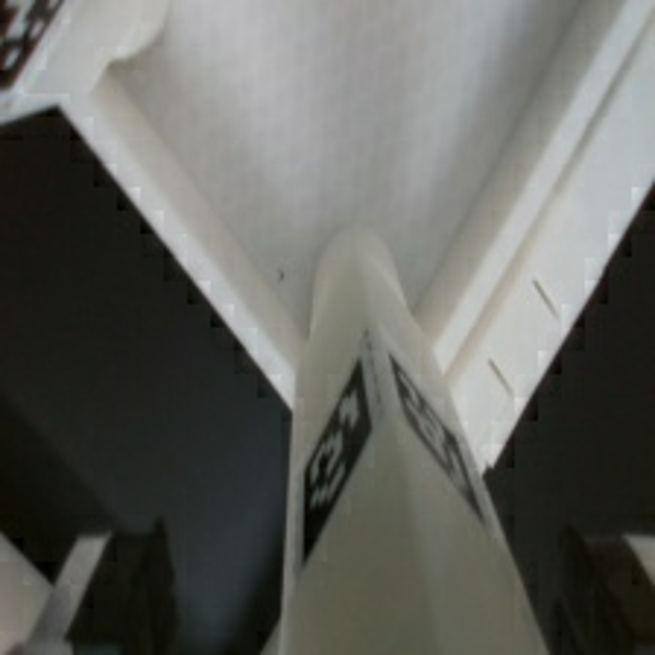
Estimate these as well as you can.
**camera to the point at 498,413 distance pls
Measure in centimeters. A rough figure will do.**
Around 15 cm.

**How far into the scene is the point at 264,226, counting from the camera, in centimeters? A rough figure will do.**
Around 17 cm.

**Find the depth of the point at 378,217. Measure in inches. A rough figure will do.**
Around 7 in.

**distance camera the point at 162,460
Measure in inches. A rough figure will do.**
Around 8 in.

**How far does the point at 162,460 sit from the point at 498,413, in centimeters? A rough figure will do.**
Around 13 cm.

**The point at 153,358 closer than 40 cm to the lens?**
Yes.

